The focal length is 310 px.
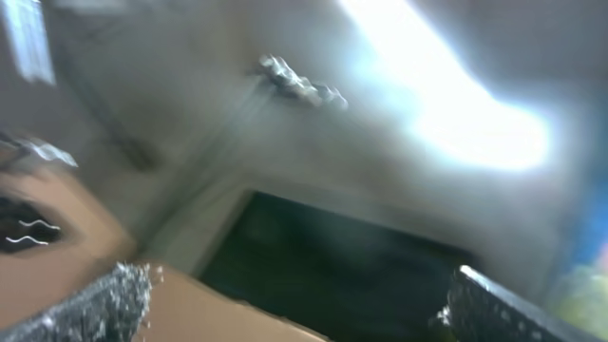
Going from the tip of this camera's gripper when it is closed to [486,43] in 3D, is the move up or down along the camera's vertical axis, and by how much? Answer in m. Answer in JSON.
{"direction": "up", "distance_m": 0.655}

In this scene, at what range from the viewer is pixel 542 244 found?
1.618 metres

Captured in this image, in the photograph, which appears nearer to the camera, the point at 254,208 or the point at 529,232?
the point at 529,232

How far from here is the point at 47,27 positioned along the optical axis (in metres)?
2.528

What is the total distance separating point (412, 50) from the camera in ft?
3.379

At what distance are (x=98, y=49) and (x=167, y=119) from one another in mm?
886

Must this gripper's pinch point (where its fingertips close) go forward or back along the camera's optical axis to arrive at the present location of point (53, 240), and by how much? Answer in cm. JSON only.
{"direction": "forward", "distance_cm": 33.3}

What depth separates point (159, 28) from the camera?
2.714 metres

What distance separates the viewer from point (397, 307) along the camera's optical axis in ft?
7.963

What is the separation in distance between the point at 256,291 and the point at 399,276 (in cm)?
128.5

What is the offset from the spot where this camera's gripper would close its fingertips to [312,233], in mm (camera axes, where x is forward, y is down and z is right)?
(2781, 558, 102)

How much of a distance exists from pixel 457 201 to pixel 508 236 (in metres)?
0.567

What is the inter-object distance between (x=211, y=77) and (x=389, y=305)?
2.465 meters

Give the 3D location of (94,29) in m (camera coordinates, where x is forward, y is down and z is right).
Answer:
(2.723, -1.248, -1.846)

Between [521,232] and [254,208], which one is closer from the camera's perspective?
[521,232]

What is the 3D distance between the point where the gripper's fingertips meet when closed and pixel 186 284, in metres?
1.162

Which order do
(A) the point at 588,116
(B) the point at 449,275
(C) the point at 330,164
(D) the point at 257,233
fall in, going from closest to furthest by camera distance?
1. (A) the point at 588,116
2. (B) the point at 449,275
3. (C) the point at 330,164
4. (D) the point at 257,233

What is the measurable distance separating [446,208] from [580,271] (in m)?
1.242

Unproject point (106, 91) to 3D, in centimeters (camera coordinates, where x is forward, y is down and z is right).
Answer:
(306.5, -78.2, -194.9)

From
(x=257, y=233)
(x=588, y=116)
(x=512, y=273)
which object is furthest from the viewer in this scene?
(x=257, y=233)

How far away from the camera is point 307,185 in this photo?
2896 mm

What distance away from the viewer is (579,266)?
125.6 centimetres

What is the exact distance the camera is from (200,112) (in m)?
2.948

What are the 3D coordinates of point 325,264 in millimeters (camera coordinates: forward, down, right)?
(2731, 842, 214)

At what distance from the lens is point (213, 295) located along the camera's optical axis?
1.067 m

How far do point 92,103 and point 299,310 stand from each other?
2.888 meters

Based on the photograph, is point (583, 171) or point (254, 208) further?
point (254, 208)
